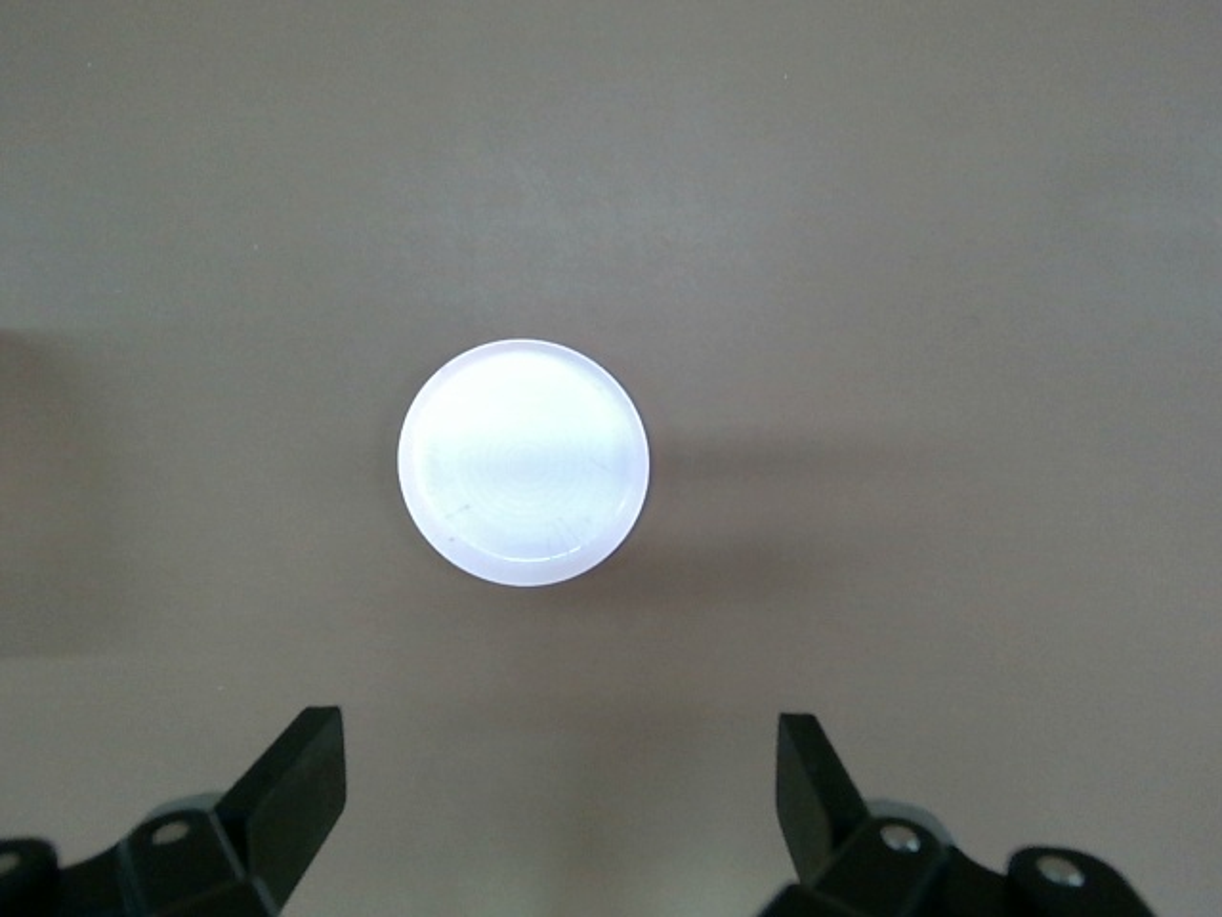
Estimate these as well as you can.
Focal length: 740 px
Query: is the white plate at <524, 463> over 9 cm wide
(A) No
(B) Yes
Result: B
